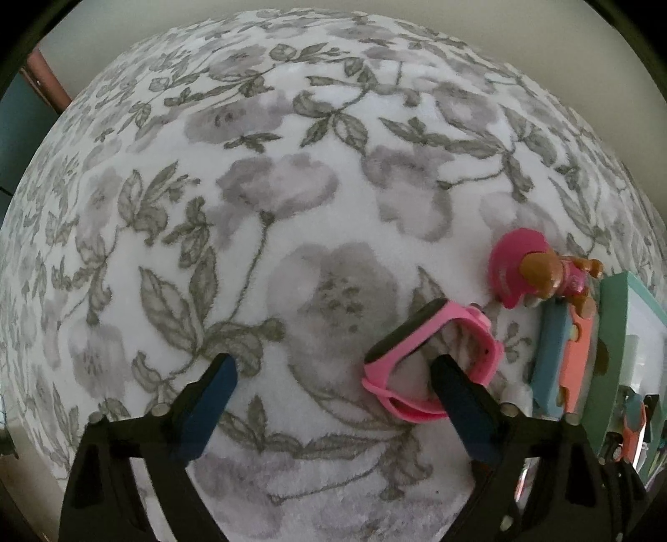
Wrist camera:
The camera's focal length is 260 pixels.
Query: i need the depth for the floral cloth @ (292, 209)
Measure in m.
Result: ~0.13 metres
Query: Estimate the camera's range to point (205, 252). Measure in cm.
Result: ~12 centimetres
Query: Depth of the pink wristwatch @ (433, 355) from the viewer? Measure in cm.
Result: ~11 centimetres
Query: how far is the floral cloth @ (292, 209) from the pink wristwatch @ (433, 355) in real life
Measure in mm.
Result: ~102 millimetres
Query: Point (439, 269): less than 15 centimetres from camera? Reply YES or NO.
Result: YES
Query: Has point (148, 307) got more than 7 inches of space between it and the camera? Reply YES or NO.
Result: NO
